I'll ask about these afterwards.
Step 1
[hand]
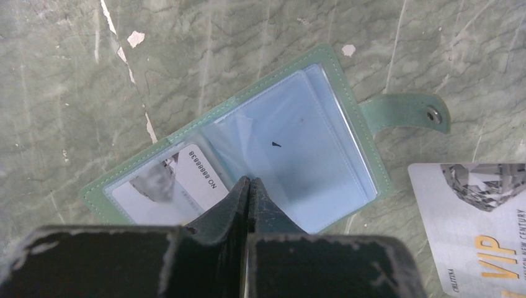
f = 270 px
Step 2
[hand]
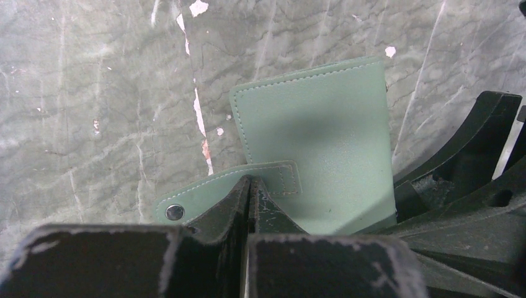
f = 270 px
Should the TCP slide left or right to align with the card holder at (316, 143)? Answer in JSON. {"result": "right"}
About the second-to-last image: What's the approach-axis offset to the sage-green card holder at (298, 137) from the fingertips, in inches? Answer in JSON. {"result_in": 0.9}
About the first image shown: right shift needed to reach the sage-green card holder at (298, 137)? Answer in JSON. {"result": true}
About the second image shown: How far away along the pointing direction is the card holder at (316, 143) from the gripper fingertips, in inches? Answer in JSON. {"result_in": 0.4}
